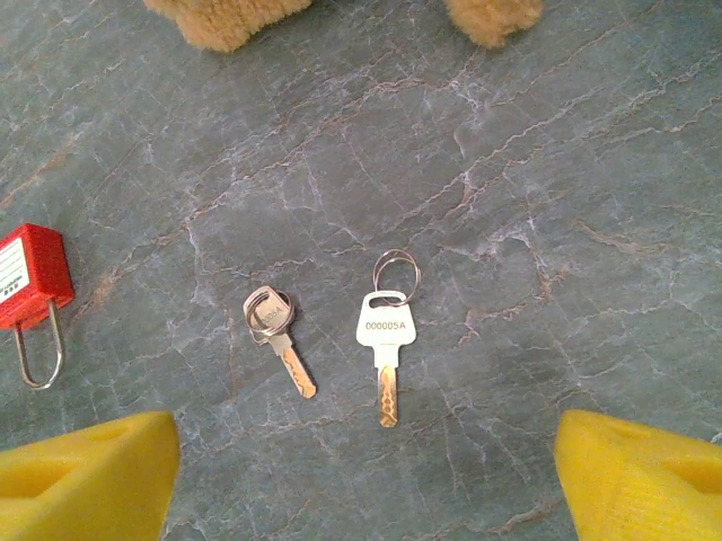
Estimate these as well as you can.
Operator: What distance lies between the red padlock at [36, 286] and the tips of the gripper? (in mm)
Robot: I estimate 214 mm.
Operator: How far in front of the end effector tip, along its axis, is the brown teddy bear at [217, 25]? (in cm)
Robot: Still 17.6 cm.
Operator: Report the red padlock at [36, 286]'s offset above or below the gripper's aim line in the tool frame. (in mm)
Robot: Shift 34 mm down.
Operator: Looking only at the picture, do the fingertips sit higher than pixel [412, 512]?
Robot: Yes.
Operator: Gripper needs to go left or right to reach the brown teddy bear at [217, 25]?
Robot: The answer is left.
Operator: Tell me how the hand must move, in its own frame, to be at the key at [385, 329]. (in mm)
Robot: The gripper should go 7 mm right, 27 mm down and 79 mm forward.
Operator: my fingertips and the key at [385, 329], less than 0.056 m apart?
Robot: No.
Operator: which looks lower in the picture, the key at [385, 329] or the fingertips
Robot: The fingertips are lower in the picture.
